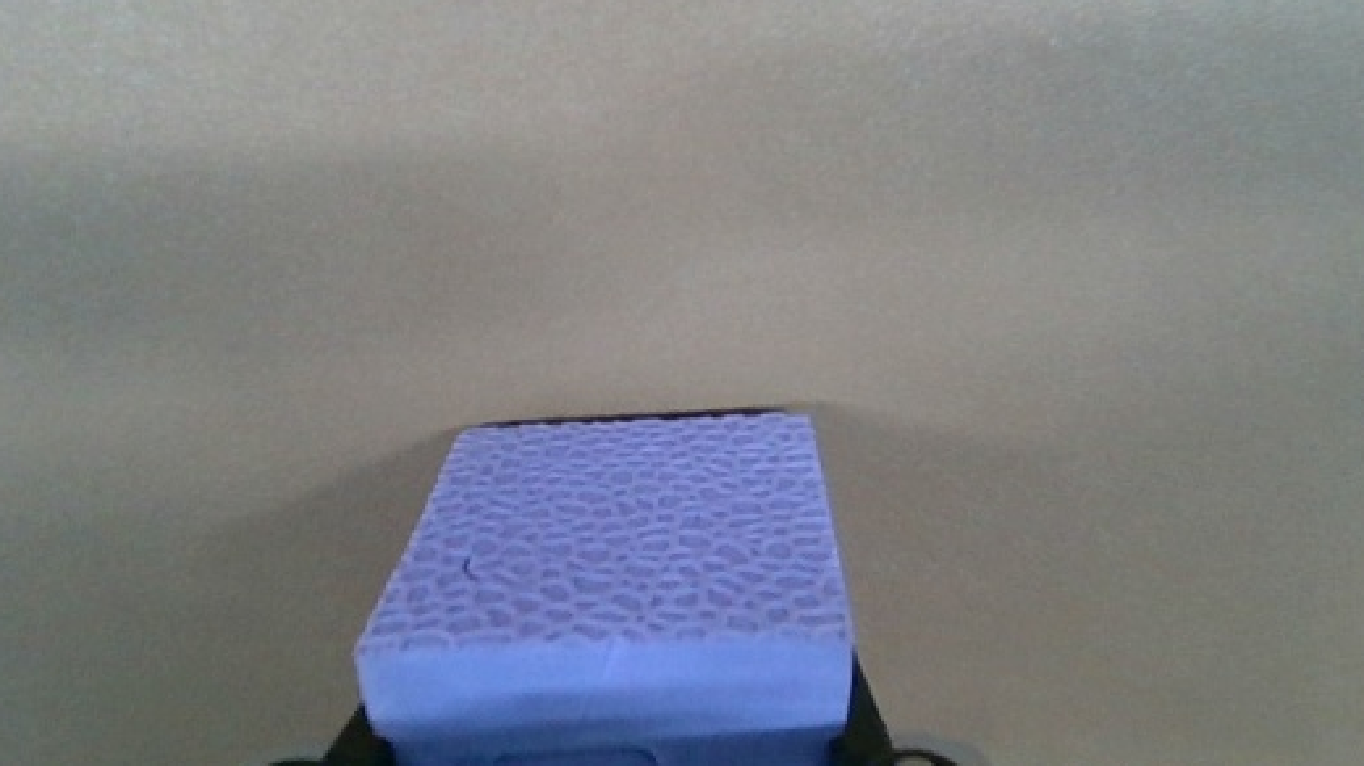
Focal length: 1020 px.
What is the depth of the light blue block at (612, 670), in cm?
11.8
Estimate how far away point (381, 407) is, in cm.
17.5
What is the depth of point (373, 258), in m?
0.169
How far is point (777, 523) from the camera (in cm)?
14.1
